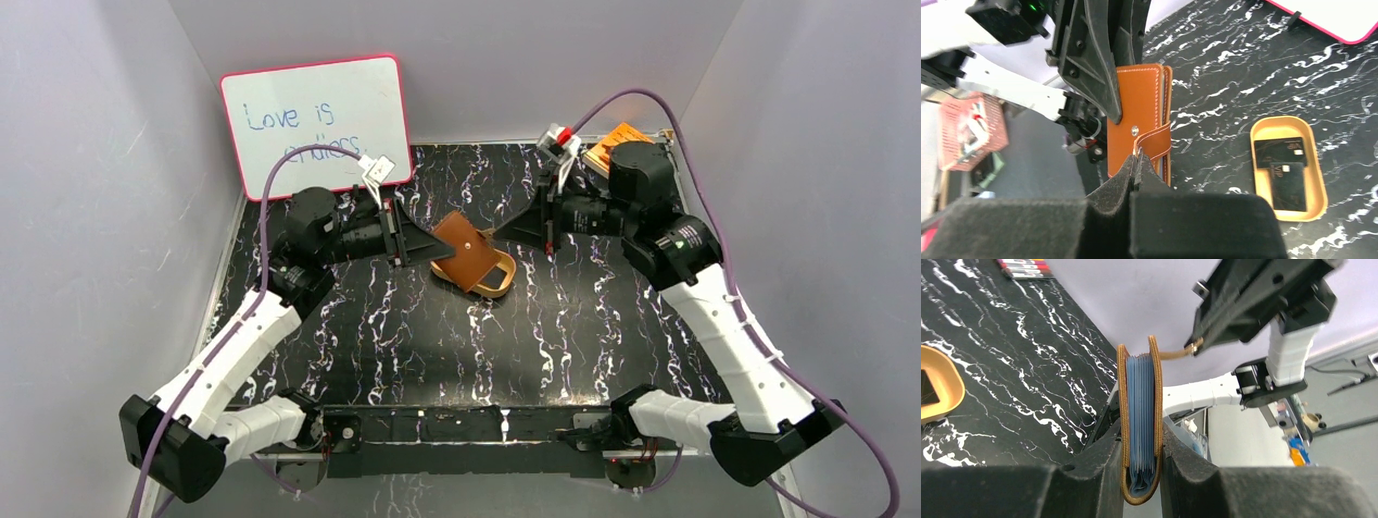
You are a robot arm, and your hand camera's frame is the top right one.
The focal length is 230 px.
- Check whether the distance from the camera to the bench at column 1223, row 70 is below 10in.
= no
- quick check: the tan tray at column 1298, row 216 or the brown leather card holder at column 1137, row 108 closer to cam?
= brown leather card holder
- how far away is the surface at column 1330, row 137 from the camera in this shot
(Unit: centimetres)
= 43.8
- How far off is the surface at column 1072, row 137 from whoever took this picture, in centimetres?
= 66.6
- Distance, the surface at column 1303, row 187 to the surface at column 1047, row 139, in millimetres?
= 684
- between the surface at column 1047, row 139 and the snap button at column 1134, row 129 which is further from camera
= surface at column 1047, row 139
